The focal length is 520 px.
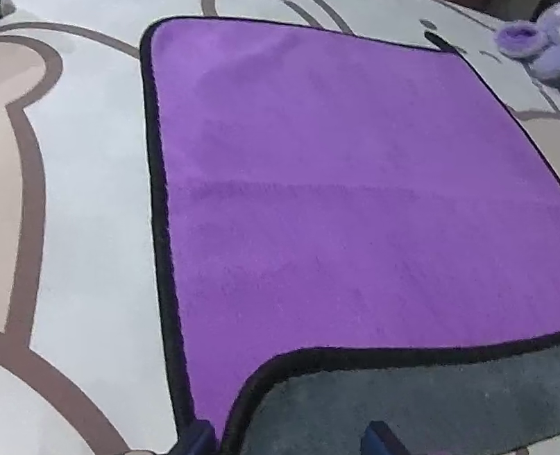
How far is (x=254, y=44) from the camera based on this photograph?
13.99 inches

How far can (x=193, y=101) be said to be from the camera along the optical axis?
0.292m

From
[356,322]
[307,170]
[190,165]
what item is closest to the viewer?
[356,322]

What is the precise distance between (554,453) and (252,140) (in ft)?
0.729

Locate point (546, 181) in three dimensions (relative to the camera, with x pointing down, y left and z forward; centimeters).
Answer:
(-4.1, -19.8, 35.2)

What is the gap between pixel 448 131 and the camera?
0.351 meters

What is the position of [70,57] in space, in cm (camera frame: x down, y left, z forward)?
(-11.6, 13.5, 30.8)

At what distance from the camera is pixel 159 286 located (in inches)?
8.09

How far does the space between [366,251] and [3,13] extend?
32.4 centimetres

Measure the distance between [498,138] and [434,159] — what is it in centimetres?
8.8

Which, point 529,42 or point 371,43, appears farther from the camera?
point 529,42

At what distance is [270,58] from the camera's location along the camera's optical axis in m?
0.347

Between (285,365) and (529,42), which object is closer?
(285,365)

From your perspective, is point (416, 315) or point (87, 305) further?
point (416, 315)

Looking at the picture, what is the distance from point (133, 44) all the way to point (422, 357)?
274 millimetres

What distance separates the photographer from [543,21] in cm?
54.1

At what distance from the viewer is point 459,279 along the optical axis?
0.255 metres

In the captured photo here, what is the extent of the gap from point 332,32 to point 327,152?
16.3 cm

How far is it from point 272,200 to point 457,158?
0.149m

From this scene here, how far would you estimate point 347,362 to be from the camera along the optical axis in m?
0.182

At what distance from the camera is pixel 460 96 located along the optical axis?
396 mm

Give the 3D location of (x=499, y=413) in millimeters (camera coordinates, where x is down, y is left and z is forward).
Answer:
(74, -91, 190)

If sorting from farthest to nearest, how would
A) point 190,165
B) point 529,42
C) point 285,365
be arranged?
1. point 529,42
2. point 190,165
3. point 285,365
